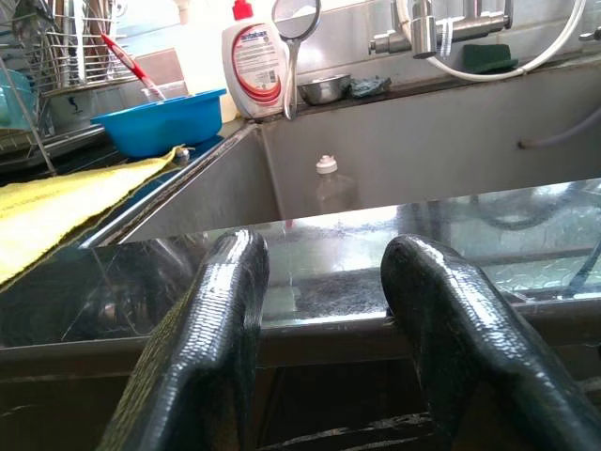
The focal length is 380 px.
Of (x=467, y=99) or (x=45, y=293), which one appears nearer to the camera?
(x=45, y=293)

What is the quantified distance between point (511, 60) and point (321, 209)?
0.324 m

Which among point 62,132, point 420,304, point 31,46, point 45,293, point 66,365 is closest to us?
point 420,304

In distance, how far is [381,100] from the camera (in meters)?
0.542

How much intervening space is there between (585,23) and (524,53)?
7.2 centimetres

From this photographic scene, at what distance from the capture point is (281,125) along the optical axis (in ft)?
1.884

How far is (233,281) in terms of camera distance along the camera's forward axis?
7.0 centimetres

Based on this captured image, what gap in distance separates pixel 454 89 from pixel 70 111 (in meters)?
0.563

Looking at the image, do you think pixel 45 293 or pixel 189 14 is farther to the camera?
pixel 189 14

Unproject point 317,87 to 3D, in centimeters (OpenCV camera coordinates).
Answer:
(1.9, -19.5, 55.6)

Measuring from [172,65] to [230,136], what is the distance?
9.29 inches

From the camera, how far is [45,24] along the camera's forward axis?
45.7 cm

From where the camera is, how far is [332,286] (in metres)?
0.125

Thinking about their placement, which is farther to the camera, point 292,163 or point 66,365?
point 292,163

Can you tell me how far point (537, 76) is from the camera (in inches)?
20.03

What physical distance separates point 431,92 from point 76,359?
526 mm

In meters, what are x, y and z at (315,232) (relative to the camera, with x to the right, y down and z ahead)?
(0.005, 0.005, 0.167)

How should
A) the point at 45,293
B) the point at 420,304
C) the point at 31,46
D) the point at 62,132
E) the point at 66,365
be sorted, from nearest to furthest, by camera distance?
the point at 420,304 → the point at 66,365 → the point at 45,293 → the point at 31,46 → the point at 62,132

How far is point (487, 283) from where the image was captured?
6.7 cm

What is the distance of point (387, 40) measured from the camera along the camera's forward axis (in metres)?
0.523

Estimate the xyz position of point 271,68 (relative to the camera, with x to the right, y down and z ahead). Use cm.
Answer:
(-4.8, -22.3, 55.2)

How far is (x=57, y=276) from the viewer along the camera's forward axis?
188 millimetres

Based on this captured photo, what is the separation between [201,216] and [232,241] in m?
0.283
